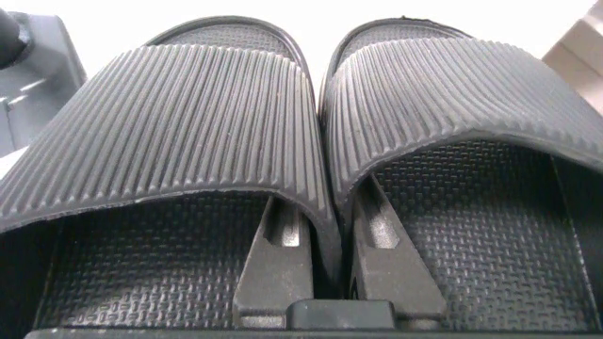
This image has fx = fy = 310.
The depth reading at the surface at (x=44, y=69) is 347mm.
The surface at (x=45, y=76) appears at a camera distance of 342mm.
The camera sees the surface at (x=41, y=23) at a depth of 377mm.
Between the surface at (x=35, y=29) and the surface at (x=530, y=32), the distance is 599mm.
